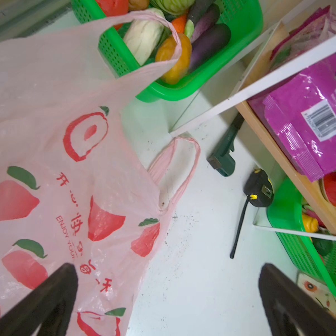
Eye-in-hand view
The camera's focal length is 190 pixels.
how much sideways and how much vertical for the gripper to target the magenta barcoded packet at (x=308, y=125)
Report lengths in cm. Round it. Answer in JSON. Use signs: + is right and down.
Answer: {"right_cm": 16, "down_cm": -3}
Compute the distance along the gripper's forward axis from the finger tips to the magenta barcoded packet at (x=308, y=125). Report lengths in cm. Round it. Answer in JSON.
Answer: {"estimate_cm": 14}
